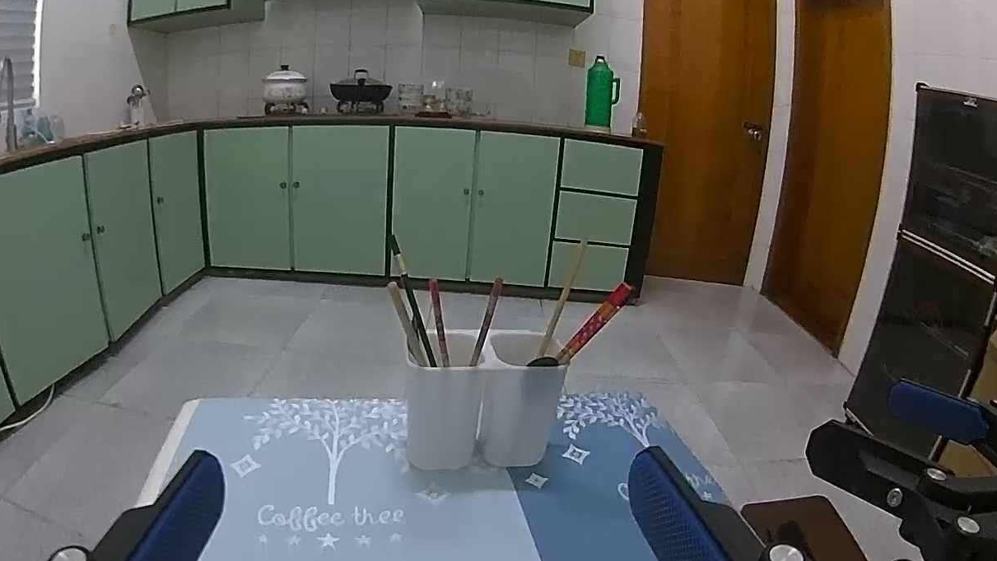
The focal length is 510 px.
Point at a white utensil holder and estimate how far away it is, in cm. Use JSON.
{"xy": [524, 395], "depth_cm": 45.9}
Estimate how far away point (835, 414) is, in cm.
143.0
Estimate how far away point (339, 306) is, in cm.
218.1
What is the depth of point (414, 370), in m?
0.447
